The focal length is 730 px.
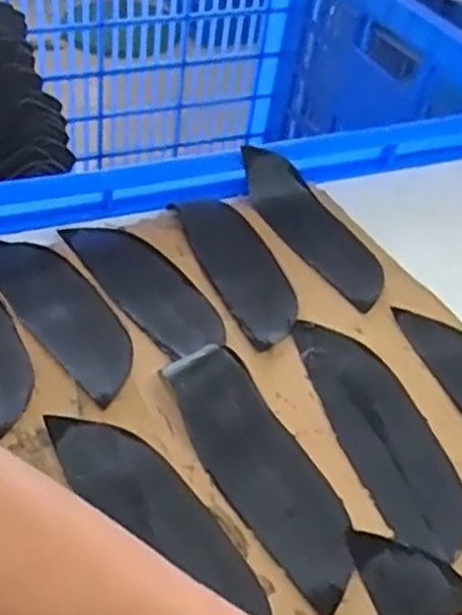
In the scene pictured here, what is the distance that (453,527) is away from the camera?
0.356 m

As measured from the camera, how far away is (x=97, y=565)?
0.719 feet

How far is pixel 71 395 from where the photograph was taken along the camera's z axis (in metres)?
0.380

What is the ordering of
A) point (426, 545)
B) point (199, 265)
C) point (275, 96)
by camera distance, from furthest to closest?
point (275, 96) → point (199, 265) → point (426, 545)

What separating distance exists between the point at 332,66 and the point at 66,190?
2.154 feet

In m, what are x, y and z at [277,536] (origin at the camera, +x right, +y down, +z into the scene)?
(0.020, 0.102, 0.339)

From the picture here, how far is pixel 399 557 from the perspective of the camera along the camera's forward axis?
340 millimetres

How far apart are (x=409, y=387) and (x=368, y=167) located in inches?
8.88

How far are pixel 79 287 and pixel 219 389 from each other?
112mm

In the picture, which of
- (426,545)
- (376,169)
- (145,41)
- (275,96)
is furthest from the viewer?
(275,96)

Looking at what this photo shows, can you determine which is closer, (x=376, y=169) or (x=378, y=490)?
(x=378, y=490)

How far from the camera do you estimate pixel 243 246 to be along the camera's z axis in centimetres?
47.7

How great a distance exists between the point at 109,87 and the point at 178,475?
706mm

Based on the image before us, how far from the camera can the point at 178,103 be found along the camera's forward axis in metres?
0.999

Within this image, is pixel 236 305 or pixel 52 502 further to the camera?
pixel 236 305

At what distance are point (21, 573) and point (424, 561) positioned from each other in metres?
0.195

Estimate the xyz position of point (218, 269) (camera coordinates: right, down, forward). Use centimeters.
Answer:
(-0.9, -2.4, 46.4)

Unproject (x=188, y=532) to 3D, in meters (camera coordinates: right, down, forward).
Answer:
(-0.020, 0.101, 0.332)

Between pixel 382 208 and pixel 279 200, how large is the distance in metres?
0.080

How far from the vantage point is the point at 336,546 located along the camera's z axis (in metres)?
0.339

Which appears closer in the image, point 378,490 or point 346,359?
point 378,490

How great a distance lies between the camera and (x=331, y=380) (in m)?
0.409

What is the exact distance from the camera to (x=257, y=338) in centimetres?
42.6
